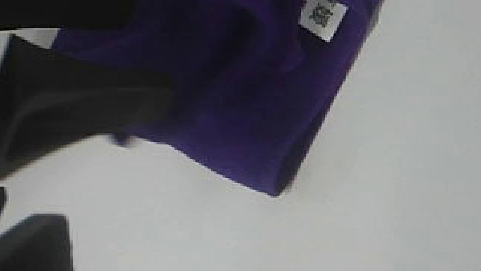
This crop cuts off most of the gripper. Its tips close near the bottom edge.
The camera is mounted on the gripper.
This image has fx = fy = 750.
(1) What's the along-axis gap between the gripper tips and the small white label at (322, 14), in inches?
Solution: Around 10.3in to go.
